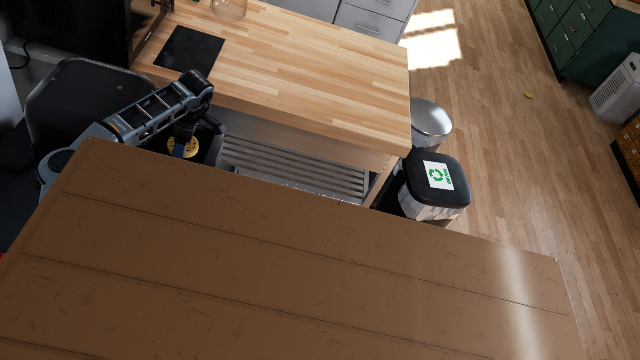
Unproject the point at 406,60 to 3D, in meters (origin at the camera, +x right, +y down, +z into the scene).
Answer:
(0.415, -0.573, 2.119)

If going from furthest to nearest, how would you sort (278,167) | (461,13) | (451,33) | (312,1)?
(461,13) → (451,33) → (312,1) → (278,167)

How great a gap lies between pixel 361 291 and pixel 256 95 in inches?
47.66

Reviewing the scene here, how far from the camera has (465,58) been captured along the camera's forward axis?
4.215 m

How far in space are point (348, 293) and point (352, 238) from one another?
0.087m

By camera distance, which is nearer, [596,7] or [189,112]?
[189,112]

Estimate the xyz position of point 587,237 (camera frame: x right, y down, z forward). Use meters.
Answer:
(1.862, 0.400, 3.076)

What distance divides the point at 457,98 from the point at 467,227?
4.491 feet

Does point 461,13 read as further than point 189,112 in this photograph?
Yes

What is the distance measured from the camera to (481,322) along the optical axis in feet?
1.998

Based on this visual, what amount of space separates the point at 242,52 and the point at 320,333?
1.490 metres

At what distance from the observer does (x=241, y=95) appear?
5.391ft

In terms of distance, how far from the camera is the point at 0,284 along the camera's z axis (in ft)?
1.556

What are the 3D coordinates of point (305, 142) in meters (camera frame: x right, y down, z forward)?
(-0.058, -0.151, 1.782)

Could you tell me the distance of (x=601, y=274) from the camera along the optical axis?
2885 millimetres

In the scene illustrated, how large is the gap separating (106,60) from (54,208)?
1.156m

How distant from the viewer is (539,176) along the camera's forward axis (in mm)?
3366

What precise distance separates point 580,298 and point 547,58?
116.59 inches

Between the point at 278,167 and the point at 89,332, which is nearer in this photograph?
the point at 89,332

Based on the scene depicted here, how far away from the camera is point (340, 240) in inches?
24.86

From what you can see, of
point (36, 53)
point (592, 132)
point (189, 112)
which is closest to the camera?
point (189, 112)

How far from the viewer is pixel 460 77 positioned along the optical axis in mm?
3969

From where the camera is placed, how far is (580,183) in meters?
3.453
